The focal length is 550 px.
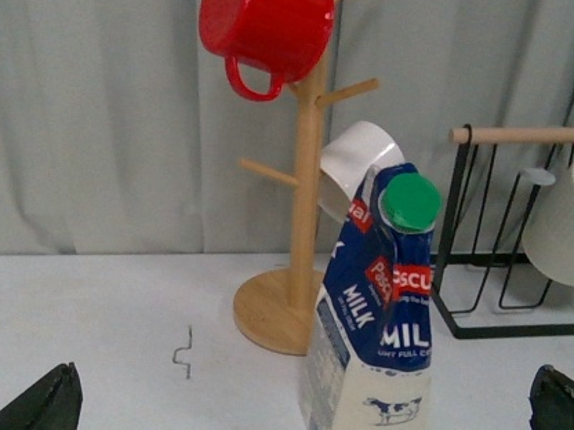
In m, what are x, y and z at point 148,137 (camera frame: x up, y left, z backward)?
(0.074, 0.133, -0.524)

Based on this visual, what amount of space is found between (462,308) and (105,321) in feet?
1.13

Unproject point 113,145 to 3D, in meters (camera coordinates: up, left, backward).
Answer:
(0.066, 0.165, -0.520)

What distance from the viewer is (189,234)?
0.59 metres

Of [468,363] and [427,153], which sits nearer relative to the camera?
[468,363]

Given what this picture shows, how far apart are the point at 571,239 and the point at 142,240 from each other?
1.337ft

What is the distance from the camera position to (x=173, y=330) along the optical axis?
49.8cm

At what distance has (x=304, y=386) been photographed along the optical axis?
0.41 m

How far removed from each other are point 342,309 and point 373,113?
246 mm

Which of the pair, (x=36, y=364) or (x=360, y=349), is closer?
(x=360, y=349)

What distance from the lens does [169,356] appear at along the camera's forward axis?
46.5 cm

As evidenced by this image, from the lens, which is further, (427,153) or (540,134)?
(427,153)

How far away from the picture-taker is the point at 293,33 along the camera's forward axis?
1.206ft

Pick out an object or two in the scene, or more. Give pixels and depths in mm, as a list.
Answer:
- milk (378,328): 307 mm

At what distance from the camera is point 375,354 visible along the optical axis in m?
0.30

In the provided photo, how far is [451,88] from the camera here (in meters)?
0.54

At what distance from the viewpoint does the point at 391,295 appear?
30.1 centimetres

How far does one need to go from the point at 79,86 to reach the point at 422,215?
34.3cm
